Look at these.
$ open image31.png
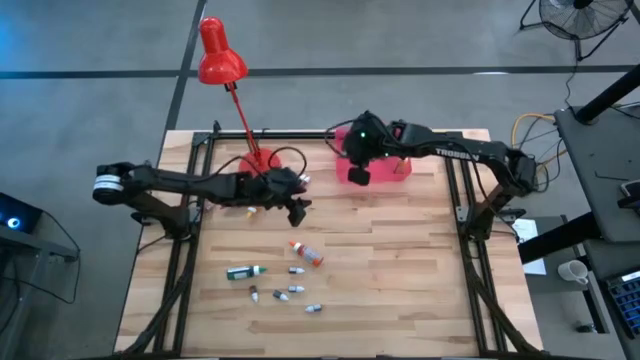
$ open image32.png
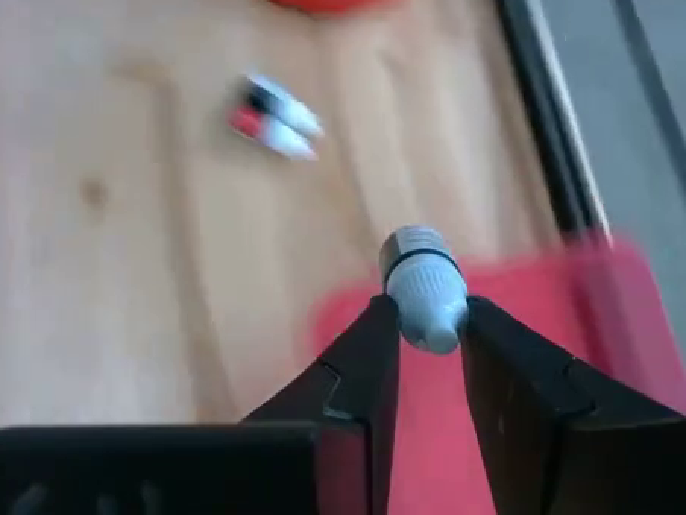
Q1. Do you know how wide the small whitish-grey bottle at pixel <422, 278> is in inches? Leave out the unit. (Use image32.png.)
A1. 0.6

